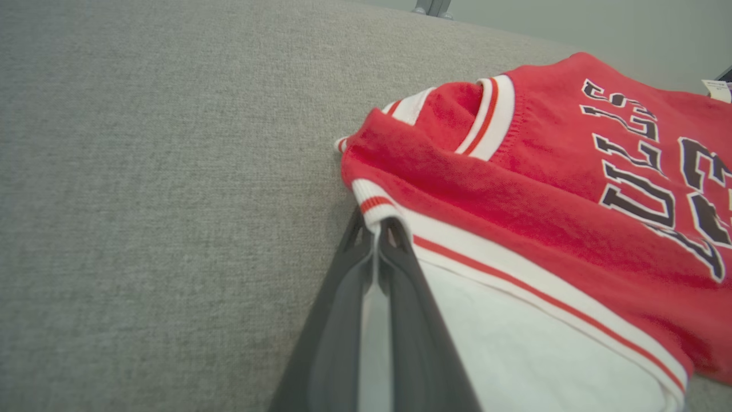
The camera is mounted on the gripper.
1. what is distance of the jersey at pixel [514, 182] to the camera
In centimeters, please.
12.7 cm or so.
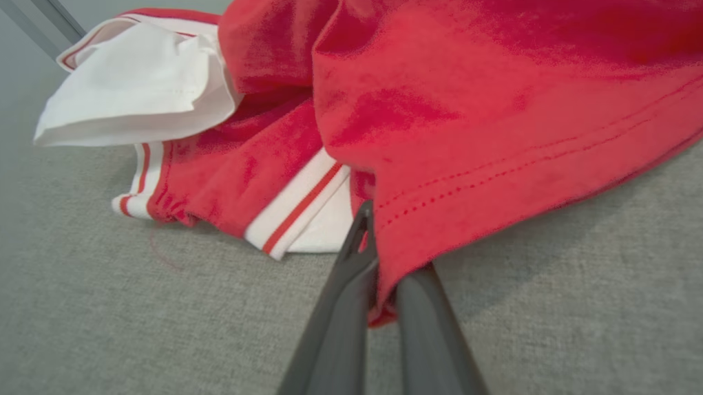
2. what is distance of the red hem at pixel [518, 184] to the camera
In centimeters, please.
9.8 cm or so.
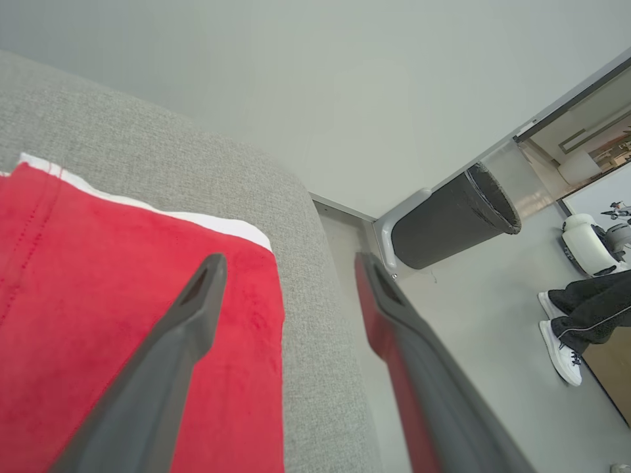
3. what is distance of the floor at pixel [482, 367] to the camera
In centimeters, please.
112.7 cm or so.
